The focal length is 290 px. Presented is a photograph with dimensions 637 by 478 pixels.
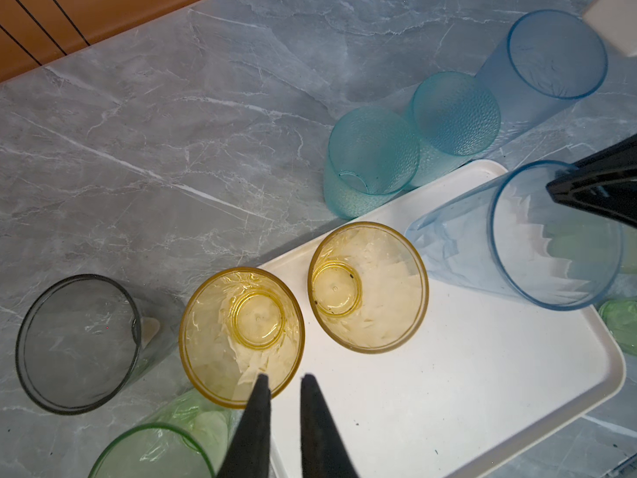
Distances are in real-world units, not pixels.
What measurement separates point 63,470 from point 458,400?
419mm

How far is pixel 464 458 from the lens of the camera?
33.1 cm

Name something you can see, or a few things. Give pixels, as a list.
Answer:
- smoky tumbler [78, 345]

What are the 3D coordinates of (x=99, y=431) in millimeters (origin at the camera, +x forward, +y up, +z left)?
(294, -190, 232)

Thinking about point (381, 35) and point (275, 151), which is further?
point (381, 35)

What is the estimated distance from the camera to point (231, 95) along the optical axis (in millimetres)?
375

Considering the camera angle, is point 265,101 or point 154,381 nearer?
point 154,381

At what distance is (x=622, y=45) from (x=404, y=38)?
353mm

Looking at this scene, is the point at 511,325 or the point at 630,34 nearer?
the point at 630,34

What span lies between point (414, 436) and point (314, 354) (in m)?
0.129

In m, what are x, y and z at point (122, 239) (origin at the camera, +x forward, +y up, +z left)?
(0.328, 0.000, 0.236)

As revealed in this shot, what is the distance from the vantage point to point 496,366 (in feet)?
1.151

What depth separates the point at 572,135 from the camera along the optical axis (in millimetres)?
419

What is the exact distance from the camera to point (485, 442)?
0.336 metres

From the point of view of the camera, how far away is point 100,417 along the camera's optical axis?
11.63 inches

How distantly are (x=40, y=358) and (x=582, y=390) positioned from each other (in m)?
0.506

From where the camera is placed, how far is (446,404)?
0.338 m

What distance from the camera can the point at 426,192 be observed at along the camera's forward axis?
377mm
